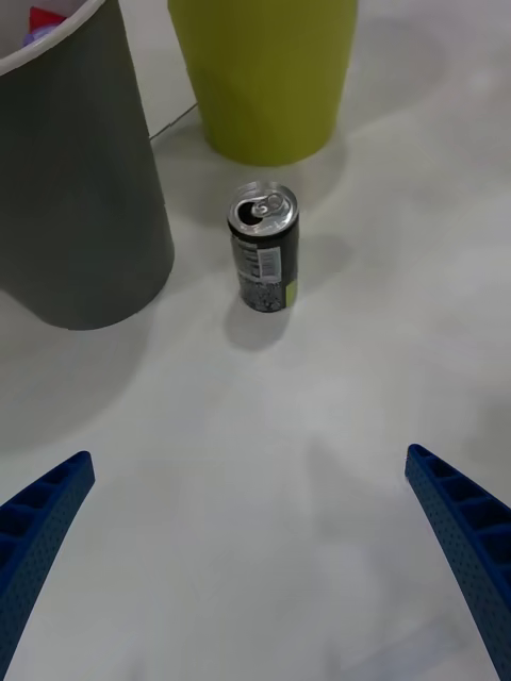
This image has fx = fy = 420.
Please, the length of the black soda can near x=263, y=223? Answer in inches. Around 4.3in.
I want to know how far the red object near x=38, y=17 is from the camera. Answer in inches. Around 11.5in.
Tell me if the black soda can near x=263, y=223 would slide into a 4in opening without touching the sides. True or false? True.
